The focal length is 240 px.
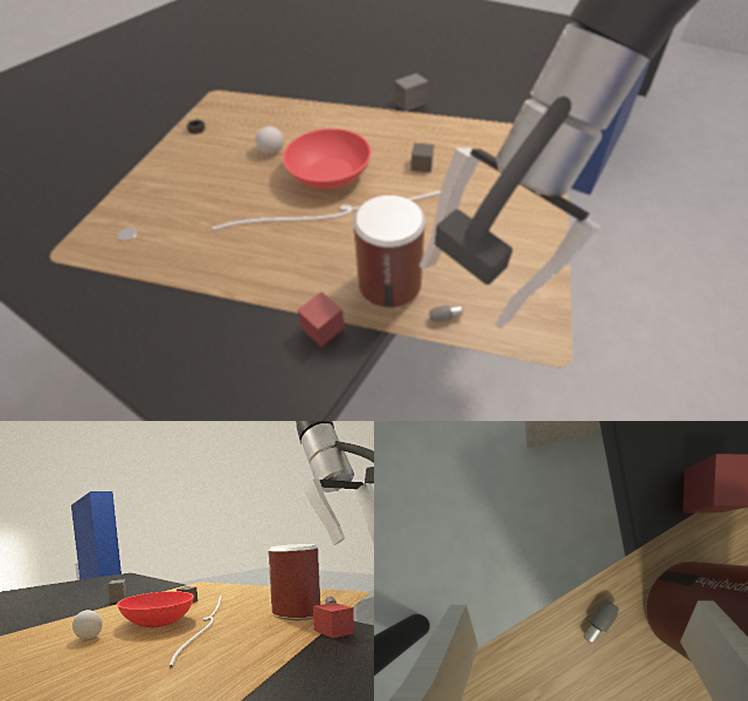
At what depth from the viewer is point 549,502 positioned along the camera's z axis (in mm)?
922

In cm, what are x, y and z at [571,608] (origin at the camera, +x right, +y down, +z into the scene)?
(0.8, 3.9, 19.5)

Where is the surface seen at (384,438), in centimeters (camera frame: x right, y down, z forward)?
(-60.6, -41.7, 84.3)

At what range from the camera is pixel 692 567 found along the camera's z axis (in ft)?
0.575

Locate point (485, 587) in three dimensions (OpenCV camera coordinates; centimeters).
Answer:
(-28.8, 10.2, 90.7)

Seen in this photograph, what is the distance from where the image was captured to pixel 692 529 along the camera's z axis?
0.204 metres

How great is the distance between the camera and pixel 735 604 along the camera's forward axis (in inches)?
4.68

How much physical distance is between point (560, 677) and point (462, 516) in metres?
0.820

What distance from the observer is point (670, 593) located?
6.67 inches

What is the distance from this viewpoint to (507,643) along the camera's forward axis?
0.190 metres

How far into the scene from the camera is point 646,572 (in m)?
0.201

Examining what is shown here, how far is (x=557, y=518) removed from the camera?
0.929 meters

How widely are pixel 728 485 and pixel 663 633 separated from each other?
0.111 metres

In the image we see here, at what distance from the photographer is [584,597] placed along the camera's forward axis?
0.196 m

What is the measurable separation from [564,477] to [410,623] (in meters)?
0.744
